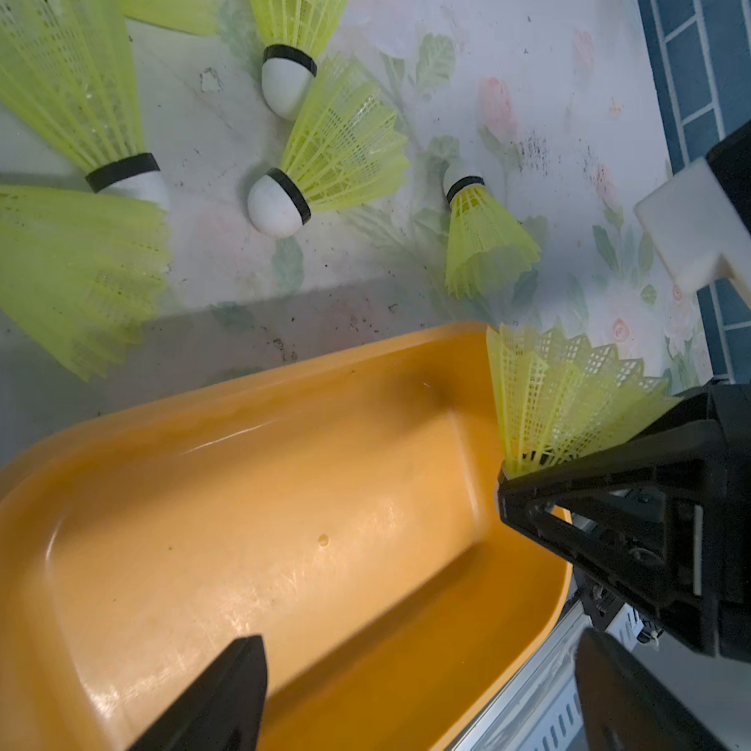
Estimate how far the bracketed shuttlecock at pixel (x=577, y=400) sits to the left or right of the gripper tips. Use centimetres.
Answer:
6.0 cm right.
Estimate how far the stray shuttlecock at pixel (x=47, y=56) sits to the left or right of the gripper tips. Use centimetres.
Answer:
12.3 cm left.
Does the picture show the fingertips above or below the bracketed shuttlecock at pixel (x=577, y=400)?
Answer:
Below.
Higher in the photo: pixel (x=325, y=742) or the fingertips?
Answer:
The fingertips.
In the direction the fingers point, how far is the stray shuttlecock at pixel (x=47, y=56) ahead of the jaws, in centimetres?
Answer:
10.9 cm.
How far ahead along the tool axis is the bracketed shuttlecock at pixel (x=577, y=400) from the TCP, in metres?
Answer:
0.082 m.
